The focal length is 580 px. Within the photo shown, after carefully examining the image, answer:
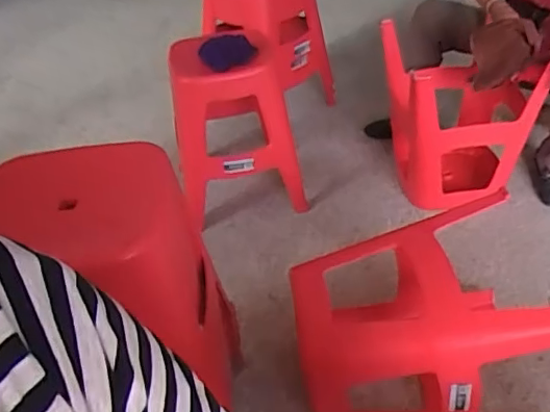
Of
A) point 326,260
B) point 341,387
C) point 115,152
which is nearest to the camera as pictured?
point 115,152

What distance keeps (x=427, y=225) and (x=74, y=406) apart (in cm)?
101.4

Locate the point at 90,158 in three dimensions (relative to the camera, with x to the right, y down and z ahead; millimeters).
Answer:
(-306, -78, 963)

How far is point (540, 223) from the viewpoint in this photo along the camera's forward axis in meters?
1.660

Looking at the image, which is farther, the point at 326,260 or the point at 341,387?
the point at 326,260

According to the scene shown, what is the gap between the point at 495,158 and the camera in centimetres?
160.9

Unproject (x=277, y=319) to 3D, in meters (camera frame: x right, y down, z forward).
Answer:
(0.007, 0.294, 1.498)

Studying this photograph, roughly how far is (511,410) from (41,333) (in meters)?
1.233

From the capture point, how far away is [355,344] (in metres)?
1.028

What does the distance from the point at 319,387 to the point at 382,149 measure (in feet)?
3.822

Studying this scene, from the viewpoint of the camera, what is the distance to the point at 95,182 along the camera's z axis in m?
0.982

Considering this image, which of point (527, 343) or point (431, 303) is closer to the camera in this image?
point (527, 343)

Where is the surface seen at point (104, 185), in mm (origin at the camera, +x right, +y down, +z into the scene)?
(-287, -34, 980)

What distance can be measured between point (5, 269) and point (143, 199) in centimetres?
74.3

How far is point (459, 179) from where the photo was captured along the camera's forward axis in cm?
179.0

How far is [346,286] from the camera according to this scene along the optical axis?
1.459 metres

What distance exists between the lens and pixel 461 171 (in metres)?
1.782

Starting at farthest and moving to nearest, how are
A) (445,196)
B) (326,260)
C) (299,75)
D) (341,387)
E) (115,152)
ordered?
(299,75)
(445,196)
(326,260)
(341,387)
(115,152)

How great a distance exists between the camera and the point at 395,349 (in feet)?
3.324

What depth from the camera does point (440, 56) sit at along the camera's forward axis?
184.4cm

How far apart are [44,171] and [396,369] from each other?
2.293ft

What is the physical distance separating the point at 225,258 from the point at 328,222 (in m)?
0.327
